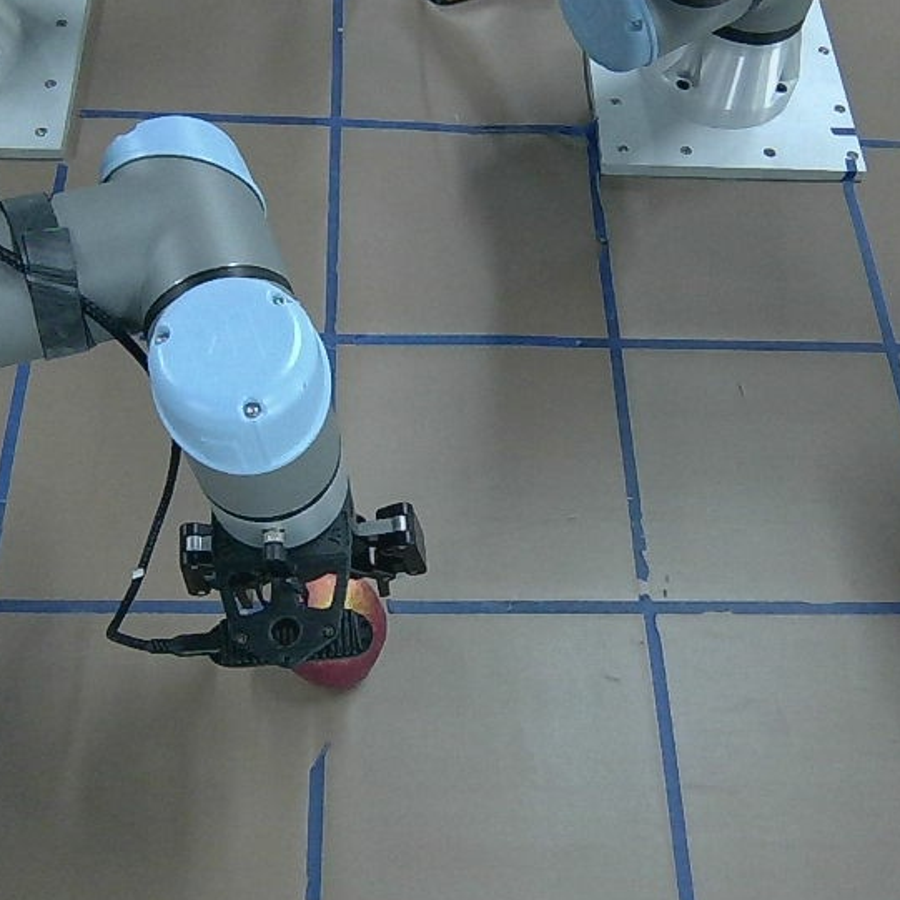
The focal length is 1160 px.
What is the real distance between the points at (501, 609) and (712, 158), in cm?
49.4
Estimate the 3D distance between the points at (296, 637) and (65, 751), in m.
0.281
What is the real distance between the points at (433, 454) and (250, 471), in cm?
40.1
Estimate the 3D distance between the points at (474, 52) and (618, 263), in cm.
28.0
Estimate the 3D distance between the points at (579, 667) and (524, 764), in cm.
8.2
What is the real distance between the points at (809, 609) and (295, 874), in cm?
42.0
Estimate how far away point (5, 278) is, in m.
0.533
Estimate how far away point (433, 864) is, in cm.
76.8
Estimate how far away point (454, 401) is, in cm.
94.6
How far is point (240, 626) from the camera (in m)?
0.607
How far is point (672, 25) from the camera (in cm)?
90.3
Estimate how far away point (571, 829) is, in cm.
78.0
